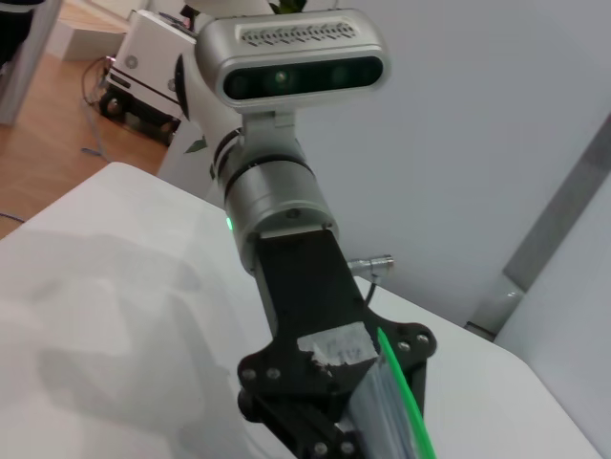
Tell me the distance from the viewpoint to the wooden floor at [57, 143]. Estimated at 291.6 centimeters.
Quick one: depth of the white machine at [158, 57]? Depth: 368.5 centimeters.
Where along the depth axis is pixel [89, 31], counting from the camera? Approximately 438.4 centimeters.
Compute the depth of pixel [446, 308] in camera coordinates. That's 79.3 centimeters.
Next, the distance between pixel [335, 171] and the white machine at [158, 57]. I get 330.4 centimeters.
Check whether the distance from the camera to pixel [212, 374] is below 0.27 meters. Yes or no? No
